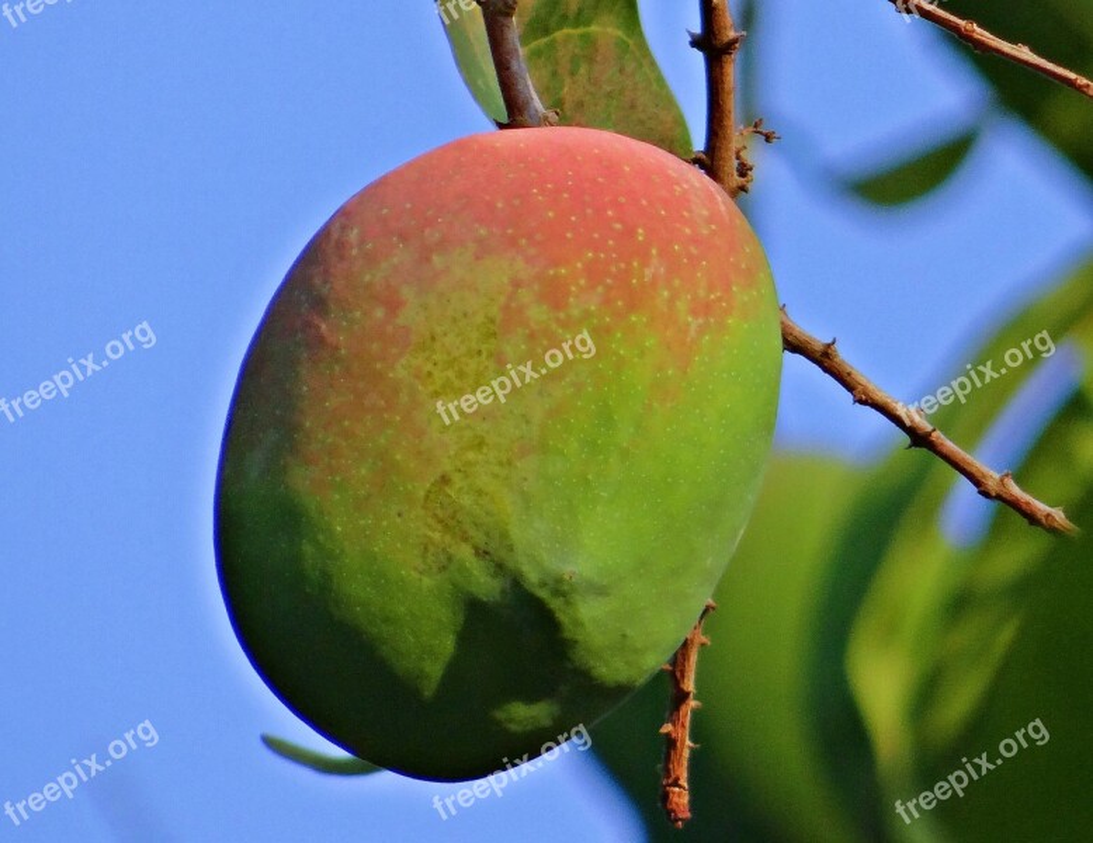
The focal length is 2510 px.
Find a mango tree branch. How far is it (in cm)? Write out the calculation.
Position in the image: (922, 429)
Edge pixels: (781, 328), (1071, 533)
Span in pixels = √((1071 − 781)² + (533 − 328)²) = 355 px
True span ≈ 5.8 cm
Depth = focal length × true span / span in pixels = 2510 × 5.8 / 355 = 41.0 cm
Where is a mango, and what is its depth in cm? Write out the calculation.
Position in the image: (496, 443)
Edge pixels: (339, 741), (653, 151)
Span in pixels = √((653 − 339)² + (741 − 151)²) = 668 px
True span ≈ 10.2 cm
Depth = focal length × true span / span in pixels = 2510 × 10.2 / 668 = 38.3 cm
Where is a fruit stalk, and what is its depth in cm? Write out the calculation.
Position in the image: (680, 724)
Edge pixels: (672, 822), (711, 600)
Span in pixels = √((711 − 672)² + (822 − 600)²) = 225 px
True span ≈ 3.7 cm
Depth = focal length × true span / span in pixels = 2510 × 3.7 / 225 = 41.3 cm
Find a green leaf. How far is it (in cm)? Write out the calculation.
Position in the image: (916, 173)
Edge pixels: (861, 197), (978, 136)
Span in pixels = √((978 − 861)² + (197 − 136)²) = 132 px
True span ≈ 2.8 cm
Depth = focal length × true span / span in pixels = 2510 × 2.8 / 132 = 53.2 cm
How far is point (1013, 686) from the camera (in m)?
0.472
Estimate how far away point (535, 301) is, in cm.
37.6
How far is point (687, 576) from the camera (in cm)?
39.1
